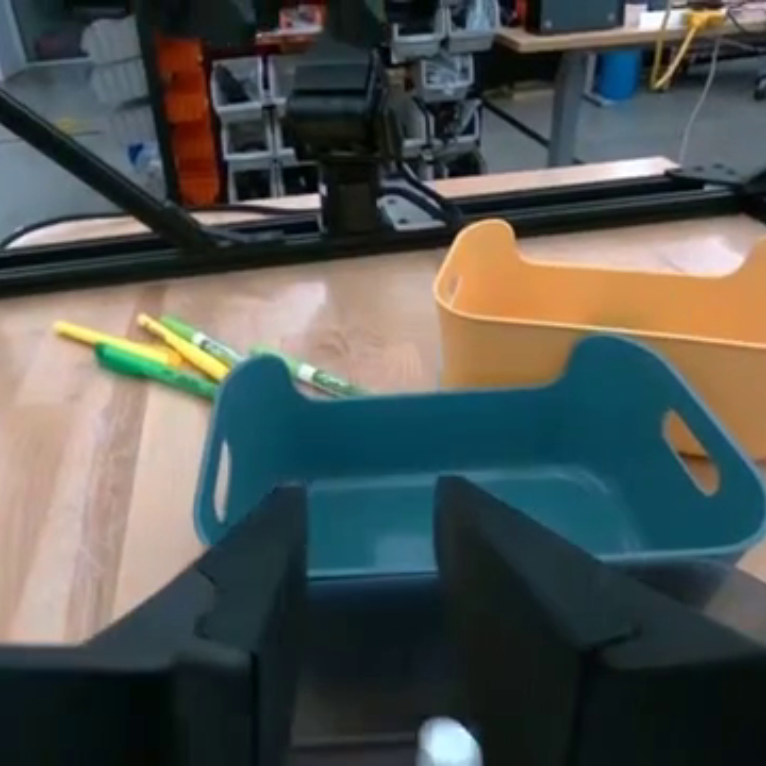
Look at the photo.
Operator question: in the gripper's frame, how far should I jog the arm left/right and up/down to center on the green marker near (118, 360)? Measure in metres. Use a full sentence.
In the gripper's frame, pointing the fingers straight at the green marker near (118, 360) calls for a shift of 0.140m to the left and 0.099m down.
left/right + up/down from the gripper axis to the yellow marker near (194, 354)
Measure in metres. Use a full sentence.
The alignment correction needed for the yellow marker near (194, 354) in gripper coordinates is 0.085m to the left and 0.094m down.
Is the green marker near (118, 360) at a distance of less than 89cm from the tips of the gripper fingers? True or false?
True.
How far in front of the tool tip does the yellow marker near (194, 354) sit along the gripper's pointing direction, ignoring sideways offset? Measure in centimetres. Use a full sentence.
The along-axis distance from the fingertips to the yellow marker near (194, 354) works out to 36.4cm.
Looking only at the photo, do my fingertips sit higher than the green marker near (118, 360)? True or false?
False.
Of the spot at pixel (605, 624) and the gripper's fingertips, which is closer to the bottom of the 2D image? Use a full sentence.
The spot at pixel (605, 624) is nearer the bottom of the 2D image than the gripper's fingertips.
